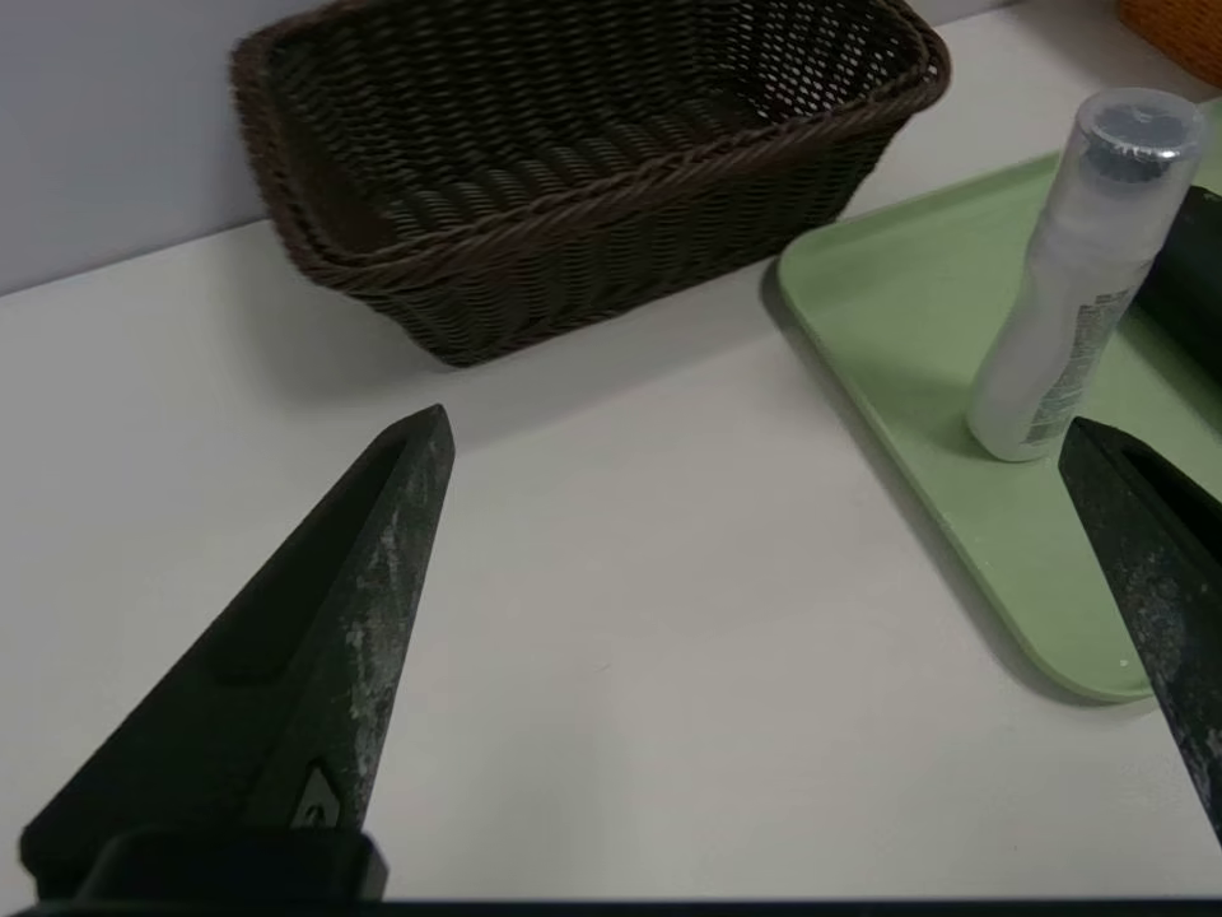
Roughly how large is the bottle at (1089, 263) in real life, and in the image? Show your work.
Physical span ≈ 15.0 cm
Endpoints: (1014, 461), (1156, 90)
Span in pixels = √((1156 − 1014)² + (461 − 90)²) = 397 px
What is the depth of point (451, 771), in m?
0.297
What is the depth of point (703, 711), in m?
0.304
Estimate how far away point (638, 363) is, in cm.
40.2
